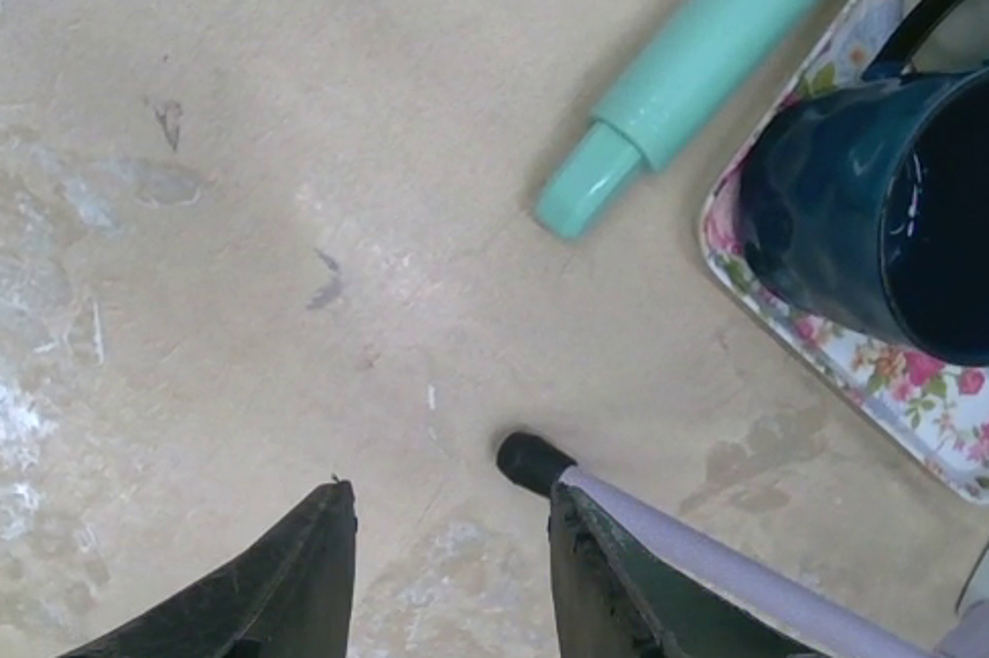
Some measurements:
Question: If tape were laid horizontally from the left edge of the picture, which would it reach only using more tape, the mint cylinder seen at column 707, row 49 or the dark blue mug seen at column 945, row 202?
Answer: the dark blue mug

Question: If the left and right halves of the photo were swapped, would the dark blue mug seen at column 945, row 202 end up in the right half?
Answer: no

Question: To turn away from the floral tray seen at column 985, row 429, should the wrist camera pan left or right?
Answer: left

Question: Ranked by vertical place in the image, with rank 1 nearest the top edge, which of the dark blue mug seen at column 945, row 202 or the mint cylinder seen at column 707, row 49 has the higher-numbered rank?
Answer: the dark blue mug

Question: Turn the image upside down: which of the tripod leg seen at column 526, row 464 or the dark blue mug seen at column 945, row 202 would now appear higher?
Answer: the tripod leg

